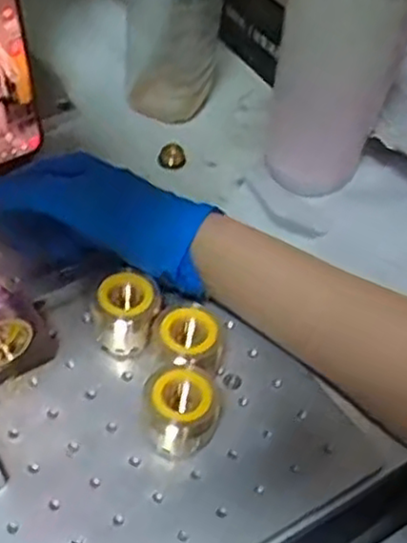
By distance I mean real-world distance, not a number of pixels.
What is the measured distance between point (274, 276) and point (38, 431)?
162mm

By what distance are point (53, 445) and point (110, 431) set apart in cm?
3.3

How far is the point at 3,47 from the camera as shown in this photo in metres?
0.48

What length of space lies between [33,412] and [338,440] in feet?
0.59

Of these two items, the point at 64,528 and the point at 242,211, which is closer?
the point at 64,528

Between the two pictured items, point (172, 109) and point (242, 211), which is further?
point (172, 109)

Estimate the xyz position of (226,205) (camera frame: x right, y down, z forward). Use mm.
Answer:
(16, -46, 521)

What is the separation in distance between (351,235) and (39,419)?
0.25 m

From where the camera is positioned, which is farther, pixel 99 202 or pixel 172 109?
pixel 172 109

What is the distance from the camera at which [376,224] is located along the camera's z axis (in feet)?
1.65

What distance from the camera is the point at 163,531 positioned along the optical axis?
0.35 metres

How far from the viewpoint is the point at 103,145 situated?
0.54 meters

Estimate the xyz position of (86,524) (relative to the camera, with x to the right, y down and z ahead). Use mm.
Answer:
(-62, 133, 352)

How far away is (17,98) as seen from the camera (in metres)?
0.50

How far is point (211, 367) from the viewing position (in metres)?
0.42

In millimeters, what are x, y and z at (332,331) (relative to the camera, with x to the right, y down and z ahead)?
(75, 36, 415)

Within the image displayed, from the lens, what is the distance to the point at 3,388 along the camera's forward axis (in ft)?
1.31

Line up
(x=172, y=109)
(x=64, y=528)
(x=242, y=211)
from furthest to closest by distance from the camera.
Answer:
(x=172, y=109)
(x=242, y=211)
(x=64, y=528)

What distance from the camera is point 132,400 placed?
40.1 centimetres

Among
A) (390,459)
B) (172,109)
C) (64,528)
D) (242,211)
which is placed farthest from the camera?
(172,109)

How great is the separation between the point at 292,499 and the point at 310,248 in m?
0.19

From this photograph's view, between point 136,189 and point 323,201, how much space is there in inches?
6.30

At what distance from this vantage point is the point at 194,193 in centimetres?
53.2
